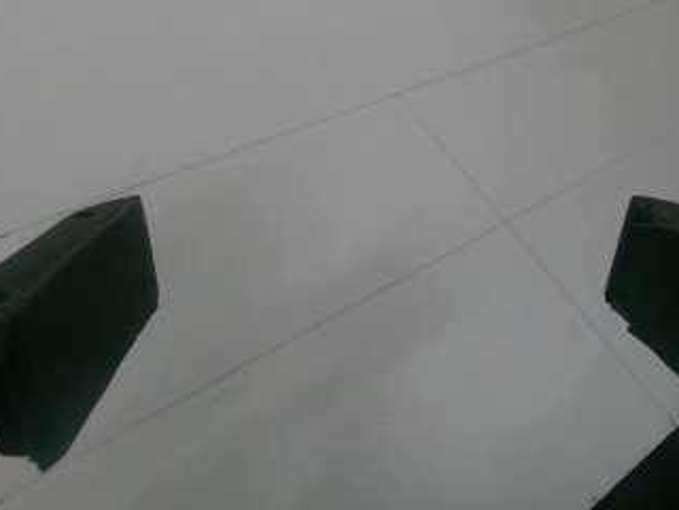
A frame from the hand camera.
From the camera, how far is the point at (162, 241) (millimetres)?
~188 millimetres
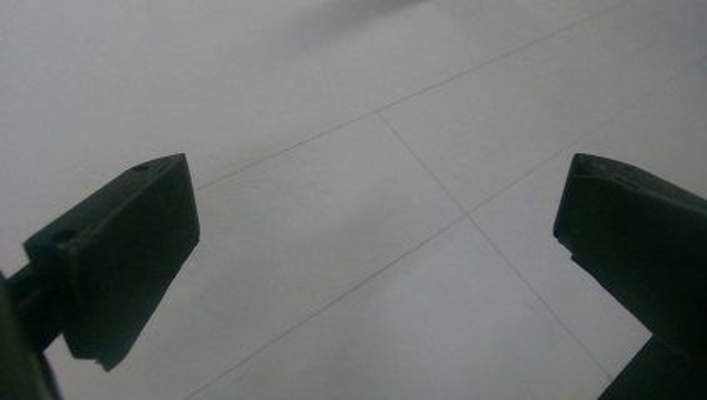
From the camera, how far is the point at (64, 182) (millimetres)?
~189 millimetres
